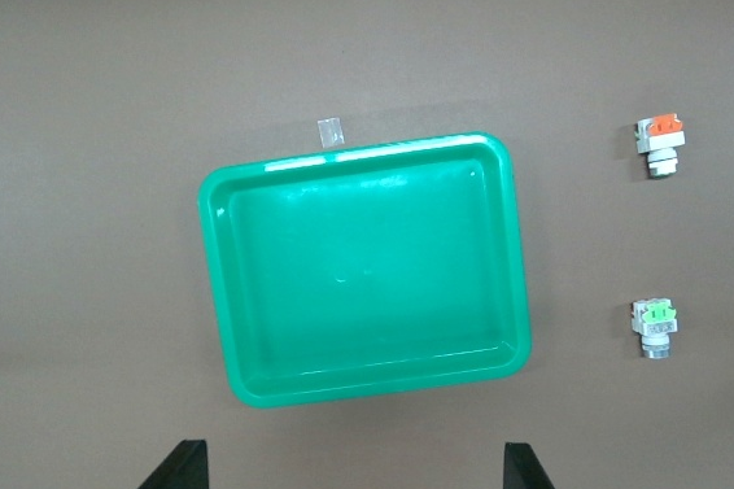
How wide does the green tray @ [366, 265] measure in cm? 33.0 centimetres
